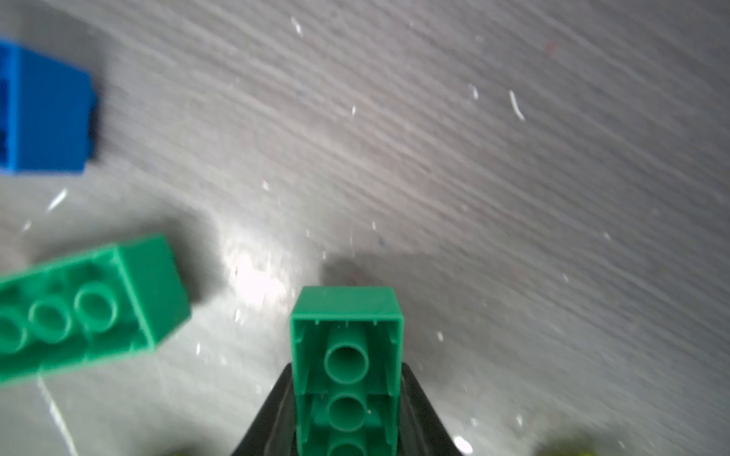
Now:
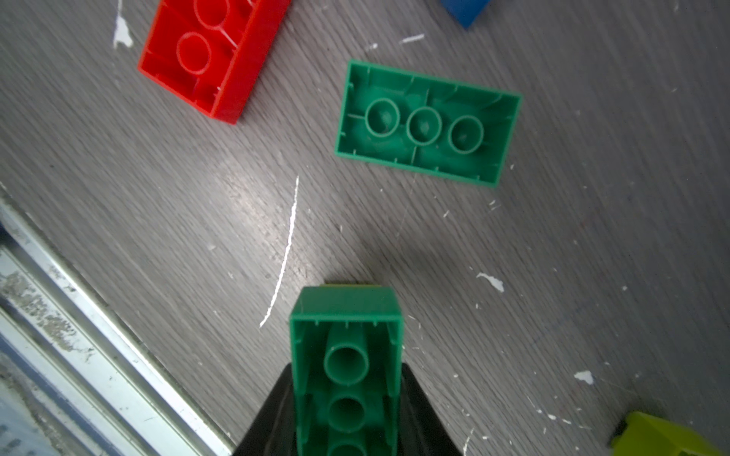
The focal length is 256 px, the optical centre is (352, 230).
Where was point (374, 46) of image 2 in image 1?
[27, 226]
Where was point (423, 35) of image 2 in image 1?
[66, 191]
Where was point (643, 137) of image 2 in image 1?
[351, 178]
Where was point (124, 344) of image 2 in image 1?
out of view
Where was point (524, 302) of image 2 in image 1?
hidden
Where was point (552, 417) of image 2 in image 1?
out of view
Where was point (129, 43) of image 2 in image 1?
out of view
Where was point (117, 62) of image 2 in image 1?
out of view
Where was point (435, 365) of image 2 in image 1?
out of view
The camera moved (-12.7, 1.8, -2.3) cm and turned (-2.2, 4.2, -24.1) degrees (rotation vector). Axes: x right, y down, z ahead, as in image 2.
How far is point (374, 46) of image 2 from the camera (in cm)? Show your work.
Match in image 1: (27, 226)
Lens distortion: small, but non-square pixels can throw off triangulation
Depth by eye ≈ 10.9 cm
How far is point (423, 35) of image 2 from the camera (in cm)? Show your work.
Match in image 1: (66, 191)
Lens distortion: small, but non-square pixels can throw off triangulation
Depth by eye ≈ 10.8 cm
